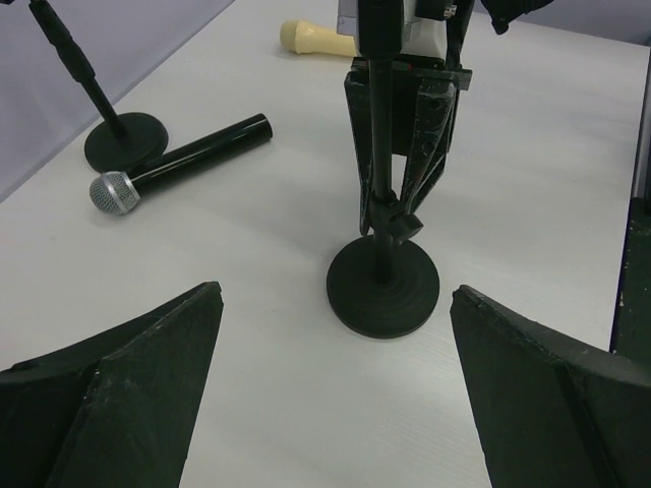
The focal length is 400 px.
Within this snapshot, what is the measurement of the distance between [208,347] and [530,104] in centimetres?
58.1

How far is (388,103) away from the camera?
0.227 metres

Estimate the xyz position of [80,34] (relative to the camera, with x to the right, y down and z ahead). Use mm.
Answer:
(-350, -295, 550)

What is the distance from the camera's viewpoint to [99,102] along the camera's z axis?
1.568ft

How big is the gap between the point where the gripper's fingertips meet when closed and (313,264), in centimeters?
28.5

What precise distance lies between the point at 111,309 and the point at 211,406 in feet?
0.510

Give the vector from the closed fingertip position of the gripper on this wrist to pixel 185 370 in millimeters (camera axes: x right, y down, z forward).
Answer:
(-44, 18, -33)

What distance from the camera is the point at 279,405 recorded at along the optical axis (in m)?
0.357

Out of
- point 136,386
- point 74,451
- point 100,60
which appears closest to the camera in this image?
point 74,451

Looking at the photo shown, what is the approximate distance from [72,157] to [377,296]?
0.459 meters

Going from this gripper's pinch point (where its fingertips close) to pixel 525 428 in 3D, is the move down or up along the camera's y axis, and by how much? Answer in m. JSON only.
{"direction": "down", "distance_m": 0.023}

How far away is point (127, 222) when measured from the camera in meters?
0.474

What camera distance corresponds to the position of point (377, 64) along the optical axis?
204mm

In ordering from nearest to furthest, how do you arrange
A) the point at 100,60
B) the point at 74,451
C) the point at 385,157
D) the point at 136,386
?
the point at 74,451
the point at 136,386
the point at 385,157
the point at 100,60

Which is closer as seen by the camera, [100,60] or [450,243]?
[450,243]

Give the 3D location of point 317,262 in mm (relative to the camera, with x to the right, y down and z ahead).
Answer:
(-14, 20, 434)

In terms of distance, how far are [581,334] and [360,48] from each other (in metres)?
0.345

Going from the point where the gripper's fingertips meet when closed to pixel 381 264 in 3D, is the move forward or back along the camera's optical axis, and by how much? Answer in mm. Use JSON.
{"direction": "forward", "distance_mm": 225}

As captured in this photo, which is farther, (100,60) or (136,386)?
(100,60)

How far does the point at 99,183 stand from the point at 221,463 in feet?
1.064

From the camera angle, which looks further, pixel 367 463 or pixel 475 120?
pixel 475 120

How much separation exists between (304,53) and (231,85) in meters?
0.134

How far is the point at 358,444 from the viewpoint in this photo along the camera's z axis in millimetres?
337

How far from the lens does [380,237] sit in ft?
1.089

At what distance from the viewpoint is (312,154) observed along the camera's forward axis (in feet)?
1.710

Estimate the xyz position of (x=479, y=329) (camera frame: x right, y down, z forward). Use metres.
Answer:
(0.045, 0.026, 0.119)

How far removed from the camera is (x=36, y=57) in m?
0.511
